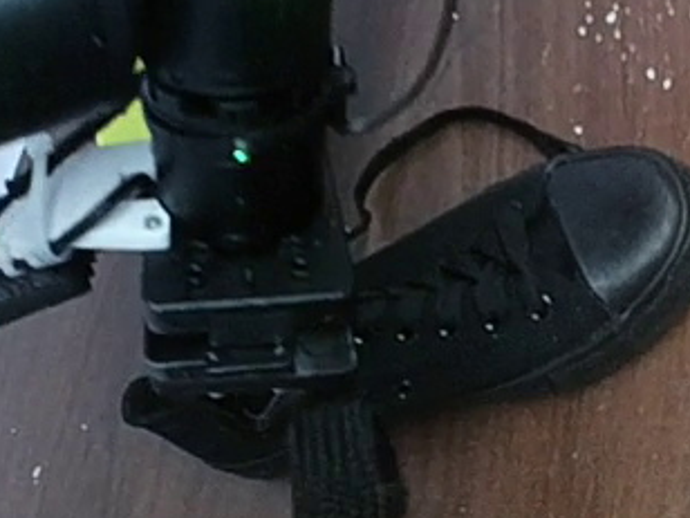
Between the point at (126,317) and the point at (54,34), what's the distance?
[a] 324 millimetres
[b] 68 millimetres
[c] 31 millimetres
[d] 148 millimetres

[a] 324 millimetres

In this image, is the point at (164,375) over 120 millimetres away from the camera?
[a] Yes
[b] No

[a] Yes

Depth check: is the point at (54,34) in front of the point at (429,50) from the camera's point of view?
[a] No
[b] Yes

[b] Yes

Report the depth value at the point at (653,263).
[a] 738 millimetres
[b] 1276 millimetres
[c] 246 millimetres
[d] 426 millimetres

[c] 246 millimetres

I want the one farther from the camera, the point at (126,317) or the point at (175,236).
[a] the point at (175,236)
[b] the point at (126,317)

[b] the point at (126,317)

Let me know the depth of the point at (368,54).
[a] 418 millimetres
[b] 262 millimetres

[a] 418 millimetres

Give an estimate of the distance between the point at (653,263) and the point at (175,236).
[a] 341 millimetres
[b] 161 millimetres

[b] 161 millimetres

